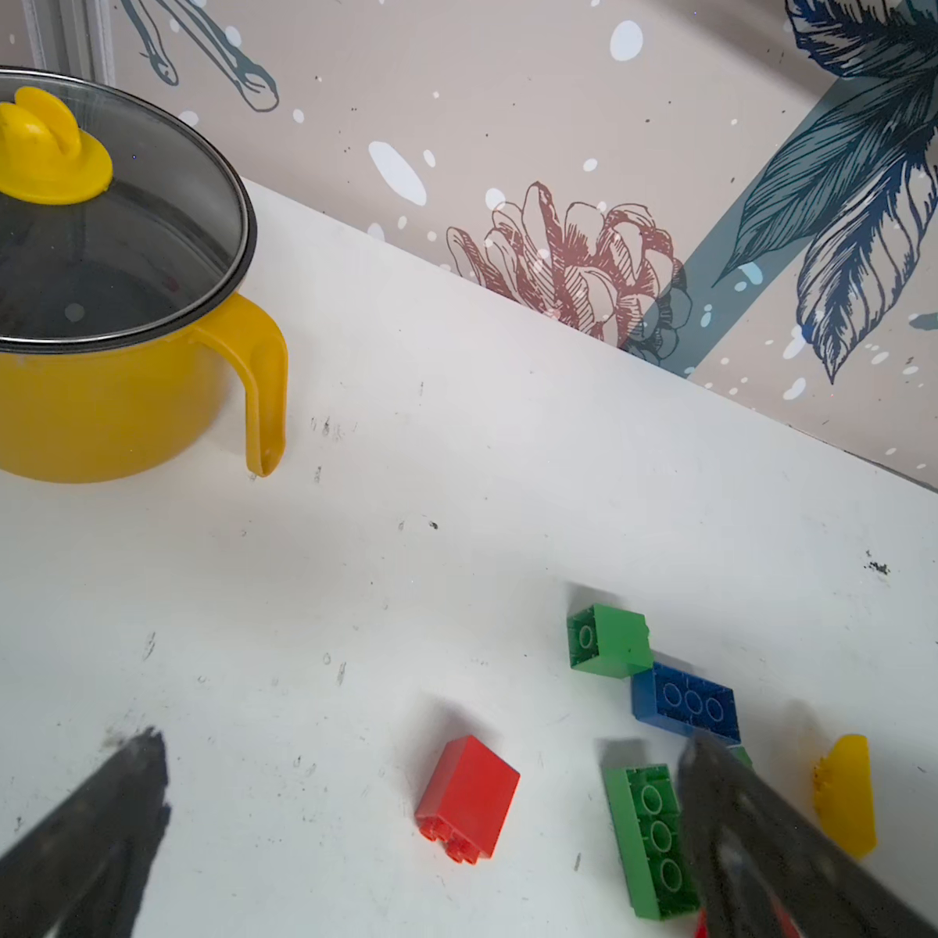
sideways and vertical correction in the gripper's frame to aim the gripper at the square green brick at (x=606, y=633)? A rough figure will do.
Right: 116 millimetres; down: 148 millimetres.
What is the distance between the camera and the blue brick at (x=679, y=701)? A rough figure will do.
330 millimetres.
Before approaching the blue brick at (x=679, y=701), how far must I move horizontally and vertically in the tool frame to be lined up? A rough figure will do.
Right: 164 millimetres; down: 188 millimetres.
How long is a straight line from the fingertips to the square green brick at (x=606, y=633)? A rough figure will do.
261 millimetres.
